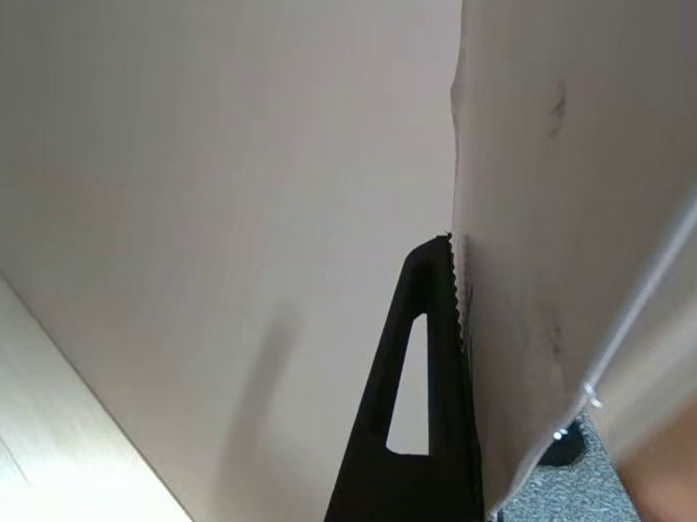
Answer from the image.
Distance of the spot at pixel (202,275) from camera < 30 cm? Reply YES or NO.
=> NO
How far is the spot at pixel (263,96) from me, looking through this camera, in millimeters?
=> 423 mm
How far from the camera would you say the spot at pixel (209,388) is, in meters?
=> 0.666 m
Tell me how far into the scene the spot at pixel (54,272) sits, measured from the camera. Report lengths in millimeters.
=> 876 mm
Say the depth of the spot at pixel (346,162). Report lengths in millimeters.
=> 390 mm
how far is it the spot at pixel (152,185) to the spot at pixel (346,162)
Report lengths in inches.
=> 10.0 in
